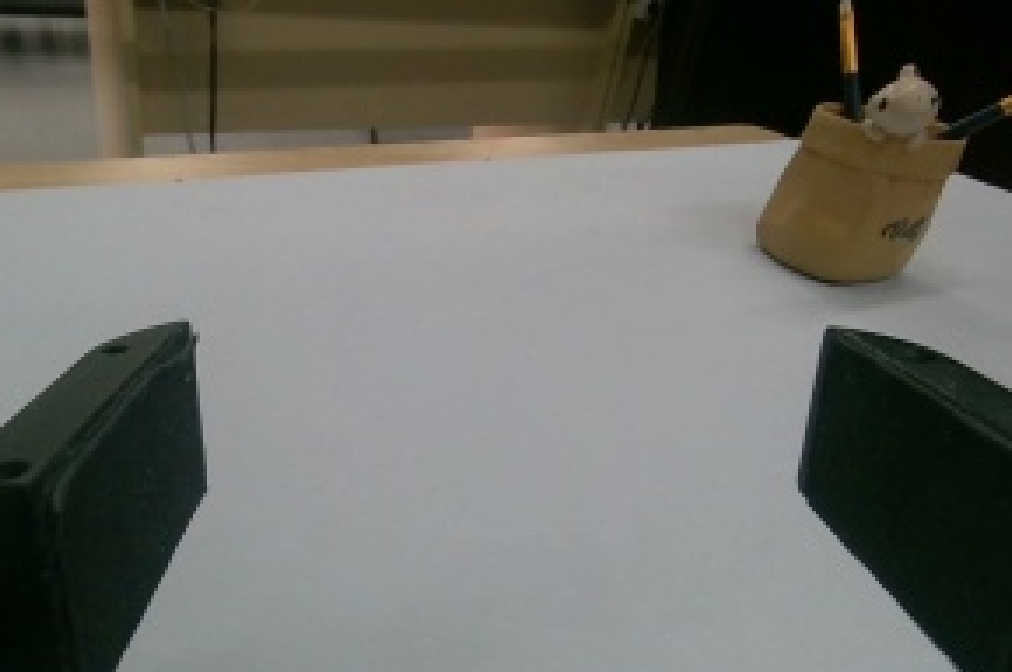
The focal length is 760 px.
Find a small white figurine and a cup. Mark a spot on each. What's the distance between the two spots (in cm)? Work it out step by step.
Small white figurine: pixel (905, 103), depth ≈ 33.8 cm
Cup: pixel (852, 204), depth ≈ 36.9 cm
Difference across the image ≈ 4.0 cm
Depth difference = 36.9 − 33.8 = 3.1 cm
Total distance = √(difference across the image² + depth difference²) = √(4.0² + 3.1²) = 5.1 cm
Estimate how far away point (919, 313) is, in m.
0.371
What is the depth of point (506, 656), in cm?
17.9
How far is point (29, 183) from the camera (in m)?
0.426
